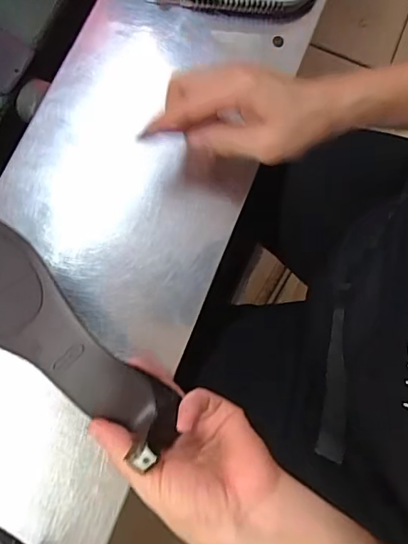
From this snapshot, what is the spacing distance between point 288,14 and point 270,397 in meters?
0.350

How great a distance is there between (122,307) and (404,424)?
231 millimetres

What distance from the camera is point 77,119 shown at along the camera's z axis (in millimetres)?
404

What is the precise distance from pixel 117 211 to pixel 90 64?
0.143 meters

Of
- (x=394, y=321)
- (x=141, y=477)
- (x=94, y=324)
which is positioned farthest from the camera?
(x=94, y=324)

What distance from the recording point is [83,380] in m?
0.314

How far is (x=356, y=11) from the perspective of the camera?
1.251 meters

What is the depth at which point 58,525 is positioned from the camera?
0.373 m

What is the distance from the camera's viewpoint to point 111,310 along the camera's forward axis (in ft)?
1.280

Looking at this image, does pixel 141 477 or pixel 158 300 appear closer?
pixel 141 477

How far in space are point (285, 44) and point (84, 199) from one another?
234mm

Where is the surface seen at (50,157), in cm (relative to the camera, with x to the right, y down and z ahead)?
(-13.1, -9.9, 39.9)

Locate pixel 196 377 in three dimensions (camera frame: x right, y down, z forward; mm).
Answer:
(-5, 89, 425)

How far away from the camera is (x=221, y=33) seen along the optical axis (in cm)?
41.8

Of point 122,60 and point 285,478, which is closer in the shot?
point 285,478

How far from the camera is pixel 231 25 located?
1.373ft

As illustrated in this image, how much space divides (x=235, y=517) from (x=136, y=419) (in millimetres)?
84

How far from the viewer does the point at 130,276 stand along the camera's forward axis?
39.4cm

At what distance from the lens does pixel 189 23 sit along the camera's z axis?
1.366ft

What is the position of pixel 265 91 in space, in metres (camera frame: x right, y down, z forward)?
(0.043, -0.125, 0.309)

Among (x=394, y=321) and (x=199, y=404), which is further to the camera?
(x=199, y=404)

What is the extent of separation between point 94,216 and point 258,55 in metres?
0.212

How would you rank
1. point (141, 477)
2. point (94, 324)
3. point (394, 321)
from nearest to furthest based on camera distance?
point (394, 321)
point (141, 477)
point (94, 324)
